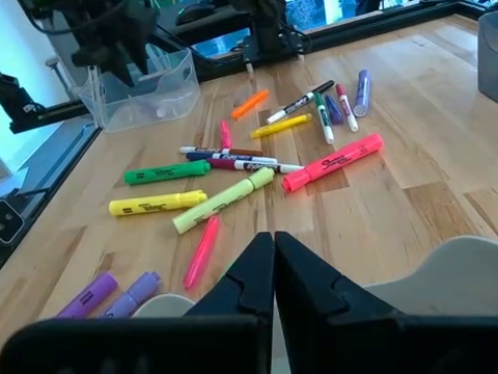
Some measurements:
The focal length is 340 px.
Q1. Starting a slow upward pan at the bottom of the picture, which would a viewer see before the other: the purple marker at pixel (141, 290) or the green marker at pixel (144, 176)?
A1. the purple marker

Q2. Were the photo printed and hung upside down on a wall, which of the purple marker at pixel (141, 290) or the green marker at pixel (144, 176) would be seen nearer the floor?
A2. the green marker

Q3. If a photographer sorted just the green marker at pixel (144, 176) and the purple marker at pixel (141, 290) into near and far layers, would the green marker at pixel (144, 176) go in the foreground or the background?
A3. the background

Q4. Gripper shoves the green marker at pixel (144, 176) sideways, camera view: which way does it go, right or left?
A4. left

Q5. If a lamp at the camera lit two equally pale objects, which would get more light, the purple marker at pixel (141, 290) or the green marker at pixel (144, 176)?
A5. the purple marker

